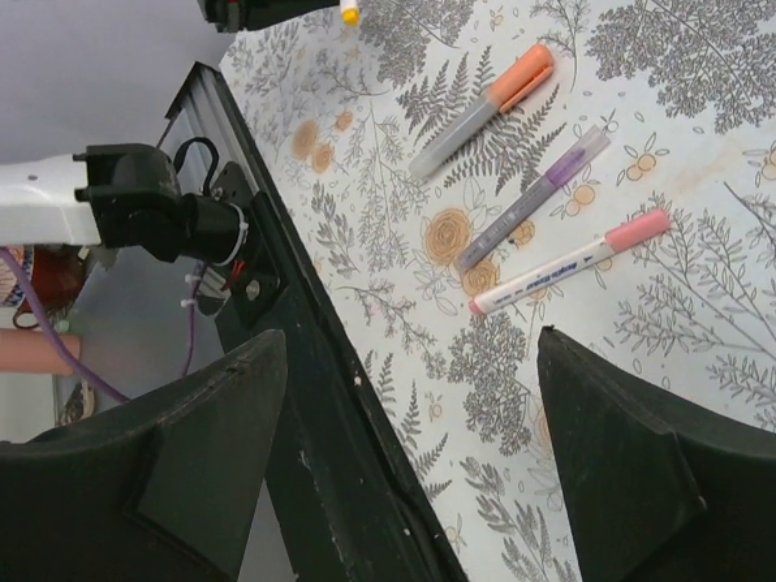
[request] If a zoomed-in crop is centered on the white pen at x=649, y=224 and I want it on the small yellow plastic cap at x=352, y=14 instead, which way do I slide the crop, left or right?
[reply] left
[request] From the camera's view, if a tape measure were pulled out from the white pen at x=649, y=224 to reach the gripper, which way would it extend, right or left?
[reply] left
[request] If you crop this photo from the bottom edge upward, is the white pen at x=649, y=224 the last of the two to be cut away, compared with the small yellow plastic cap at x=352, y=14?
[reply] no
